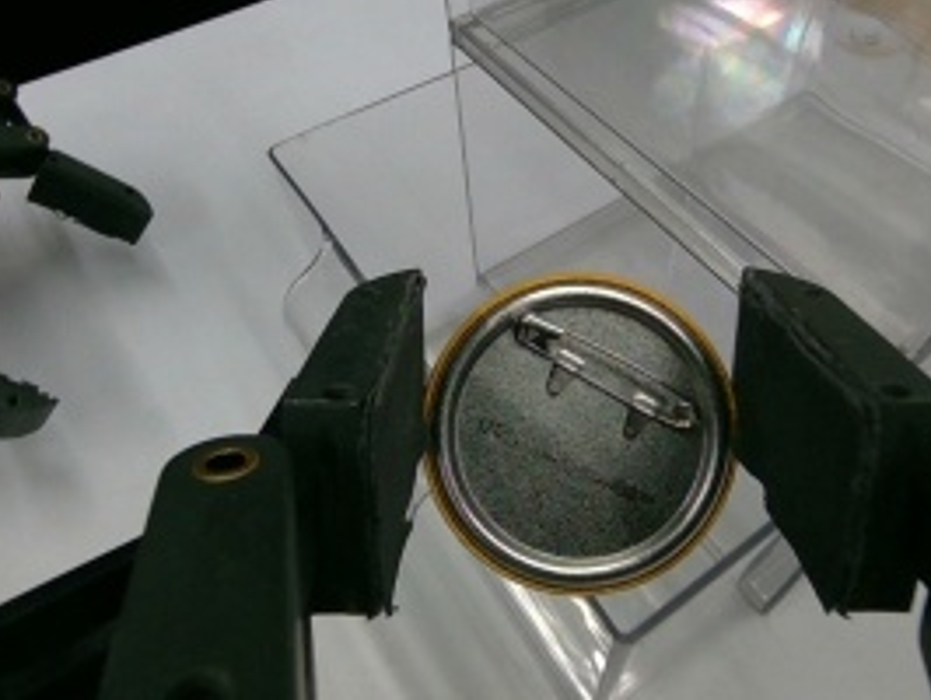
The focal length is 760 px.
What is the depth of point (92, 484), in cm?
25.1
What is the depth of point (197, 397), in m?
0.271
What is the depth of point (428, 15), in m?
0.426
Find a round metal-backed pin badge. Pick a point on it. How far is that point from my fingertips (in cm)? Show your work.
Where the fingertips would meet: at (576, 323), depth ~ 11.2 cm
Round metal-backed pin badge: at (575, 397), depth ~ 9.4 cm
Forward = object depth - fingertip depth = 9.4 - 11.2 = -1.8 cm
Right of the fingertips ~ -0.2 cm
Down from the fingertips ~ 0.8 cm
Distance = sqrt(forward**2 + right**2 + down**2) = sqrt((-1.8)**2 + (-0.2)**2 + 0.8**2) = 2.0 cm
